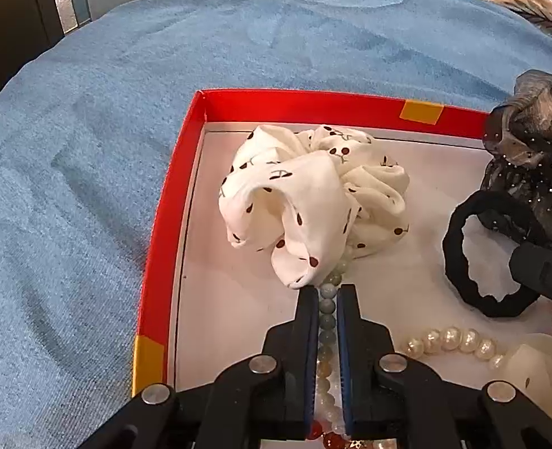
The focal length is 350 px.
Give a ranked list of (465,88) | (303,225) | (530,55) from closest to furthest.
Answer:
1. (303,225)
2. (465,88)
3. (530,55)

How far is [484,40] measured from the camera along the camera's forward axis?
0.29m

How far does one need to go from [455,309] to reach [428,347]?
0.03 m

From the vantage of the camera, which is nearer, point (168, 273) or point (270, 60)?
point (168, 273)

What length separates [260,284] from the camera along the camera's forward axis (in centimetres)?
14.4

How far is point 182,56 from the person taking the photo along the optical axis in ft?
0.80

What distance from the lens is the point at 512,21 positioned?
0.963 feet

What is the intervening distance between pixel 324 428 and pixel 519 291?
10.4 centimetres

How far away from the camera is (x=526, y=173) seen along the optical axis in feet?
0.47

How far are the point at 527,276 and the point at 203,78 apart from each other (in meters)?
0.23

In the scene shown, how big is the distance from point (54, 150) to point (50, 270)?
0.285ft

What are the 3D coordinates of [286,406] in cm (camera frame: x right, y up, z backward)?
(0.1, -4.1, -7.1)

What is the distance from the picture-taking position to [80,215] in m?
0.16

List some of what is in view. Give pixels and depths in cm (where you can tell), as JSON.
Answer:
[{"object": "pearl strand", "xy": [450, 343]}, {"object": "white cherry-print scrunchie", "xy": [315, 204], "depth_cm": 10.1}, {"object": "blue blanket", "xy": [50, 167], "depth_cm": 17.9}]

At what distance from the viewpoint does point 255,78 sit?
227 millimetres

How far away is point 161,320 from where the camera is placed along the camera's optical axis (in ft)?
0.40

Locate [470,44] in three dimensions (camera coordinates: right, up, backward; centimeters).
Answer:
(19.8, 18.9, -28.4)

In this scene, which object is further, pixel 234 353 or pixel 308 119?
pixel 308 119
